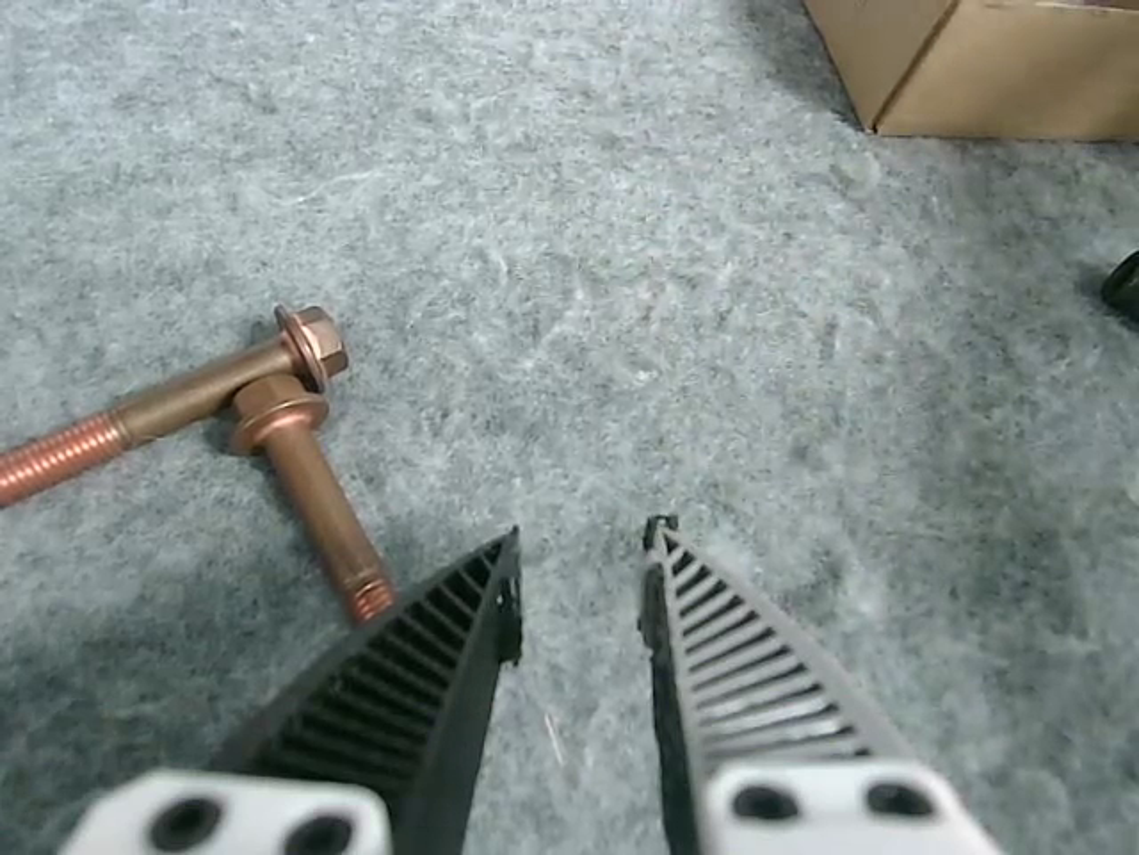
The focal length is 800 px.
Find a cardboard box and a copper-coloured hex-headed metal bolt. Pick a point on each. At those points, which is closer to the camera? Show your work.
Cardboard box: pixel (1029, 70), depth ≈ 24.8 cm
Copper-coloured hex-headed metal bolt: pixel (282, 414), depth ≈ 16.3 cm
Compare the depths: 16.3 < 24.8
Closer to the camera: copper-coloured hex-headed metal bolt
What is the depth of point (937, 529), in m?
0.20
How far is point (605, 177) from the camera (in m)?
0.23
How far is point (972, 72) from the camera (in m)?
0.24
